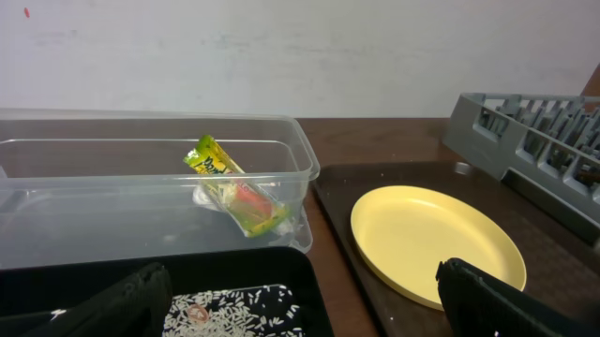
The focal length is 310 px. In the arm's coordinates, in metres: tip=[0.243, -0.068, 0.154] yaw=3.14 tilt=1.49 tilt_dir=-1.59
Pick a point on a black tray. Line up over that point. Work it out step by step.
Black tray: at (44, 289)
Where the gripper would land: below the image
Offset right in the image ≈ -0.176 m
Offset up in the image ≈ 0.085 m
Image right, in the arm's axes = (cos(yaw), sin(yaw)) = (cos(3.14), sin(3.14)) = (-1.000, 0.002)
Image up, in the arm's axes = (-sin(yaw), cos(yaw)) = (-0.002, -1.000)
Move = offset right × image right + offset up × image up = -0.176 × (-1.000, 0.002) + 0.085 × (-0.002, -1.000) = (0.176, -0.085) m
Goal = tip + move = (0.243, -0.068) + (0.176, -0.085) = (0.419, -0.153) m
Distance to move = √(0.176² + (-0.085)²) = 0.195 m
Lined up already (within 0.02 m)? 0.195 ≥ 0.02, so no
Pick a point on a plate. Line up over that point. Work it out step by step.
Plate: at (417, 228)
Where the gripper would land: below the image
Offset right in the image ≈ 0.164 m
Offset up in the image ≈ 0.215 m
Image right, in the arm's axes = (cos(yaw), sin(yaw)) = (cos(3.14), sin(3.14)) = (-1.000, 0.002)
Image up, in the arm's axes = (-sin(yaw), cos(yaw)) = (-0.002, -1.000)
Move = offset right × image right + offset up × image up = 0.164 × (-1.000, 0.002) + 0.215 × (-0.002, -1.000) = (-0.164, -0.215) m
Goal = tip + move = (0.243, -0.068) + (-0.164, -0.215) = (0.079, -0.283) m
Distance to move = √((-0.164)² + (-0.215)²) = 0.270 m
Lined up already (within 0.02 m)? 0.270 ≥ 0.02, so no
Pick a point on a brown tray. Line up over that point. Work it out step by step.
Brown tray: at (561, 260)
Where the gripper would land: below the image
Offset right in the image ≈ 0.327 m
Offset up in the image ≈ 0.183 m
Image right, in the arm's axes = (cos(yaw), sin(yaw)) = (cos(3.14), sin(3.14)) = (-1.000, 0.002)
Image up, in the arm's axes = (-sin(yaw), cos(yaw)) = (-0.002, -1.000)
Move = offset right × image right + offset up × image up = 0.327 × (-1.000, 0.002) + 0.183 × (-0.002, -1.000) = (-0.327, -0.182) m
Goal = tip + move = (0.243, -0.068) + (-0.327, -0.182) = (-0.084, -0.250) m
Distance to move = √((-0.327)² + (-0.182)²) = 0.374 m
Lined up already (within 0.02 m)? 0.374 ≥ 0.02, so no
